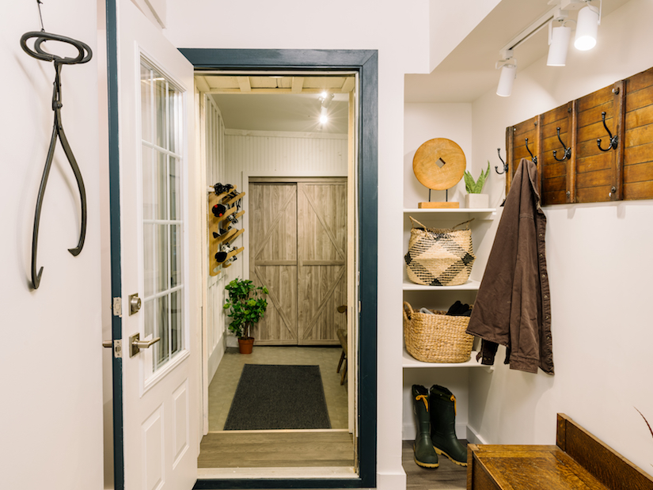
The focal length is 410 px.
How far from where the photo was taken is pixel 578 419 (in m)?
1.65

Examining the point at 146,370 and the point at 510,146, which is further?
the point at 510,146

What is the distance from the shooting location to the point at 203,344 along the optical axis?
2.58 meters

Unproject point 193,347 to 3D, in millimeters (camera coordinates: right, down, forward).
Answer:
(-647, 495, 1989)

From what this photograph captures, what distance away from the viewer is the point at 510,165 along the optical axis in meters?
2.18

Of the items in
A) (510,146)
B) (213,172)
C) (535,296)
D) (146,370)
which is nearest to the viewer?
(146,370)

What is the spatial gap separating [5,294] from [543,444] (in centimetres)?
211

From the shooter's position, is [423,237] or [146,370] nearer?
[146,370]

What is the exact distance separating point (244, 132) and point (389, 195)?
10.0ft

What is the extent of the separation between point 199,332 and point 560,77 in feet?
7.51

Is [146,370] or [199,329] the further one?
[199,329]

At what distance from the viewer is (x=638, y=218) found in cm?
136

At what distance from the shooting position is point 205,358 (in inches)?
103

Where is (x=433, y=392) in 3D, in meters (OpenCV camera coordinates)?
(0.64, 0.89, 2.51)

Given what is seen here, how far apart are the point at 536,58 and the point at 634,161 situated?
0.81 meters

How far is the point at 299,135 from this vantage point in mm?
4769

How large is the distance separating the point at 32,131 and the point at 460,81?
1.98m

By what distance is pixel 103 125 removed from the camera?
1887mm

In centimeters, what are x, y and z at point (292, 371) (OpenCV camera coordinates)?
(-33, 123, 402)

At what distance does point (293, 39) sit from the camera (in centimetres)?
202

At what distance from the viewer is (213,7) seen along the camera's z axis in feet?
6.52

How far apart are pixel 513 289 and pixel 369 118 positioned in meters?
1.04

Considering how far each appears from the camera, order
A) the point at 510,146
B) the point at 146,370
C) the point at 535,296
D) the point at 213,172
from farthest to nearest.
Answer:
the point at 213,172 > the point at 510,146 > the point at 535,296 > the point at 146,370
